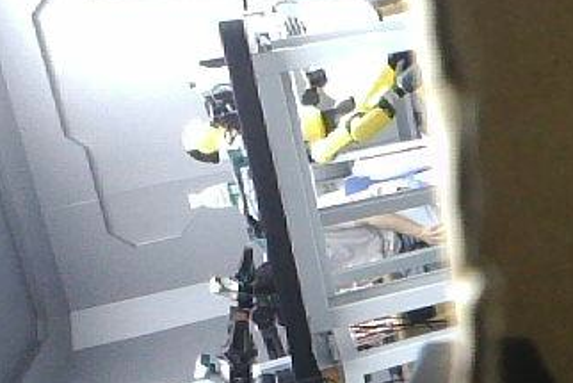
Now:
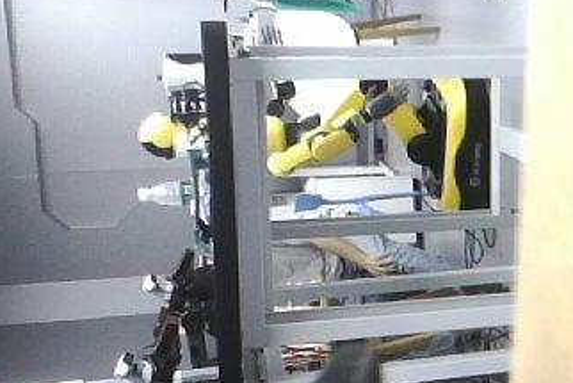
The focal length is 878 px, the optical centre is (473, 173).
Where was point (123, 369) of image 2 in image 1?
[202, 371]
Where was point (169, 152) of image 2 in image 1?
[215, 156]
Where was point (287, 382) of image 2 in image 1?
[362, 359]
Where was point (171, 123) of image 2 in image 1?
[212, 128]
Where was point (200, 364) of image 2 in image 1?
[276, 355]
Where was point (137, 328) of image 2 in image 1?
[212, 331]
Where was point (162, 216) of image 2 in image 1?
[217, 219]
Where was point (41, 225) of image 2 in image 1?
[108, 246]
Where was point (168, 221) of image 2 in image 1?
[223, 224]
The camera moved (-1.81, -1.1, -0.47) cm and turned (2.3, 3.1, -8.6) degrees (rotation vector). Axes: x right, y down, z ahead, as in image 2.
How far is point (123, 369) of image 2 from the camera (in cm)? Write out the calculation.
Match in image 1: (202, 371)
Lens distortion: small
Without the rotation = (202, 371) rotated by (-2.3, -3.1, 8.6) degrees = (116, 365)
Parallax in x = 116 - 123 = -7 px, too small to triangulate
Depth ≈ 196.8 cm
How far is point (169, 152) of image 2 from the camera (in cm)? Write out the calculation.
Match in image 1: (215, 156)
Lens distortion: small
Without the rotation = (215, 156) rotated by (-2.3, -3.1, 8.6) degrees = (166, 149)
Parallax in x = 166 - 169 = -3 px, too small to triangulate
Depth ≈ 341.1 cm
